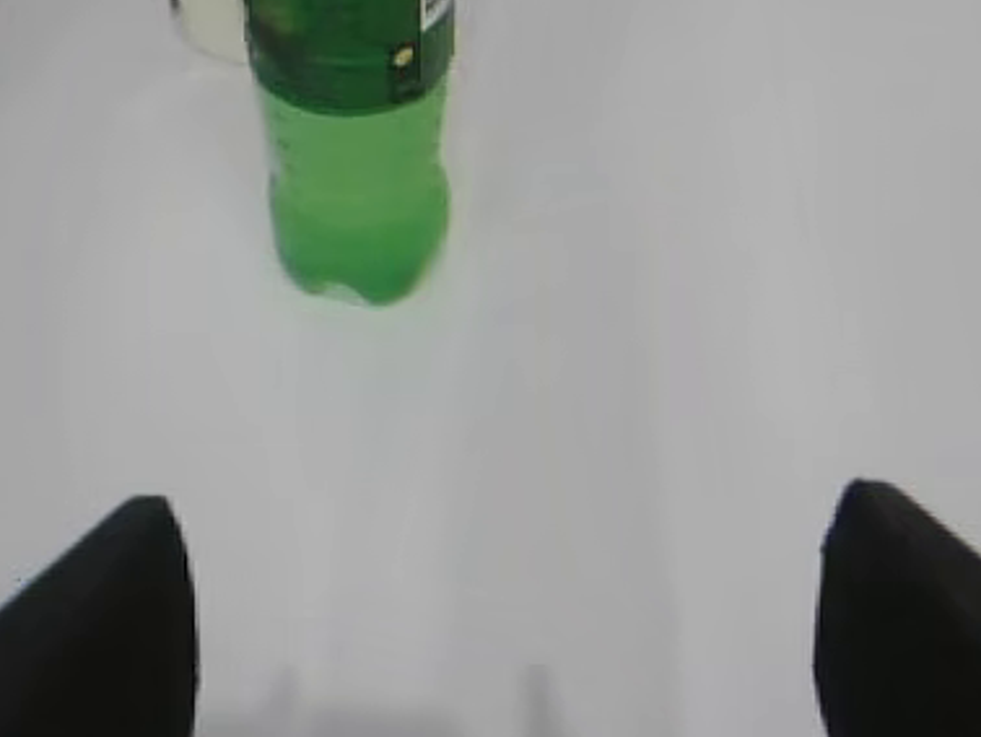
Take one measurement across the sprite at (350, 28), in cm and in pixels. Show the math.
Physical span ≈ 5.6 cm
Edges: (245, 28), (455, 28)
Span in pixels = 455 − 245 = 210 px
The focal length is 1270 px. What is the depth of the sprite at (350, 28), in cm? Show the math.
Depth = focal length × physical span ÷ span in pixels = 1270 × 5.6 ÷ 210 = 33.9 cm
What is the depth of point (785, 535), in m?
0.371
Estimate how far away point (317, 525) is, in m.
0.362
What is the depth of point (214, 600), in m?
0.346
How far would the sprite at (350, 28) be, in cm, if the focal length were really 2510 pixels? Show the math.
Depth = focal length × physical span ÷ span in pixels = 2510 × 5.6 ÷ 210 = 66.9 cm
